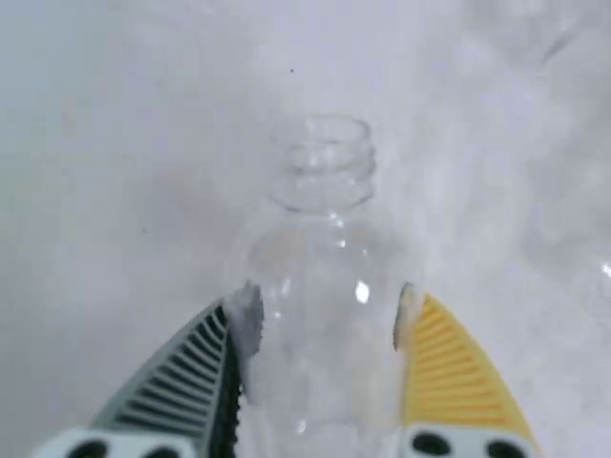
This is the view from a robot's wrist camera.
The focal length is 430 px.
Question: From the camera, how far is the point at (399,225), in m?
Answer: 0.138

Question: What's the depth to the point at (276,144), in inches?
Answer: 5.4

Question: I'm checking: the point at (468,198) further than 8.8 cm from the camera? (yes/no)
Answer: Yes

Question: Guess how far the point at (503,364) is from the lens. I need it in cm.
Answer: 13.8

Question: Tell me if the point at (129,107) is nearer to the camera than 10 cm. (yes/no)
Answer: No

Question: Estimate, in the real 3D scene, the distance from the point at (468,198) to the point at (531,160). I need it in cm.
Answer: 2.2

